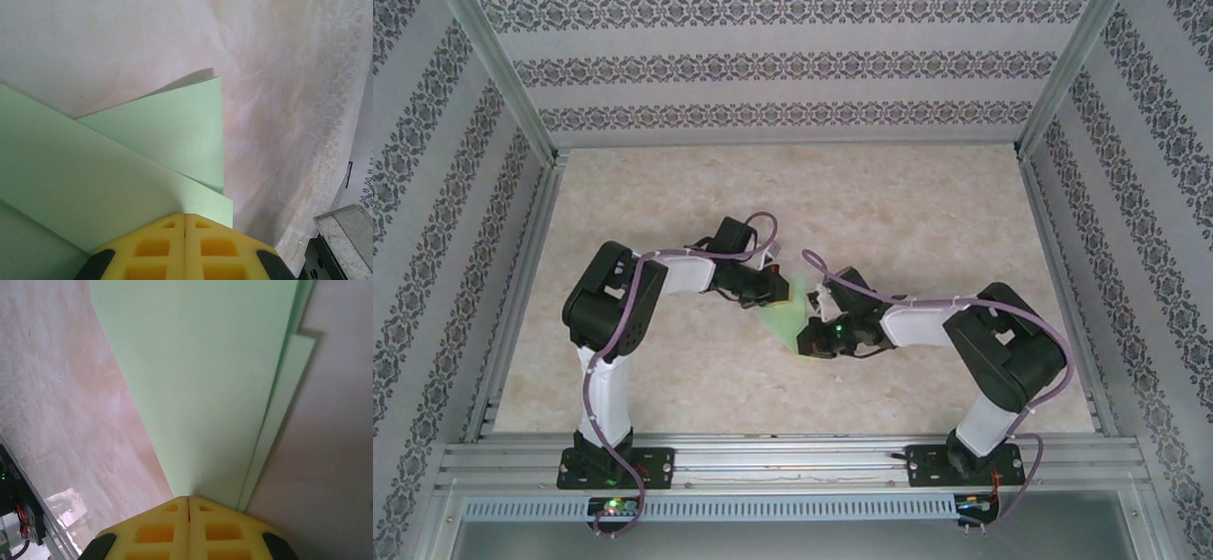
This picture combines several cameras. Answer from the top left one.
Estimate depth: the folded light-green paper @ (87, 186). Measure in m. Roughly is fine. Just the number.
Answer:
0.06
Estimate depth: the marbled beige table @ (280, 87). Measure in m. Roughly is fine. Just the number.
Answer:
0.14
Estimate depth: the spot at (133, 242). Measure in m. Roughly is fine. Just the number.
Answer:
0.07
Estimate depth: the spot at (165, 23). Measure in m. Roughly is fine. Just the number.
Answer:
0.07
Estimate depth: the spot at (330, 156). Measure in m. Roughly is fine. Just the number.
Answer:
0.34
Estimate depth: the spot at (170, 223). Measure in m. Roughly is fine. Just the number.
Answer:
0.08
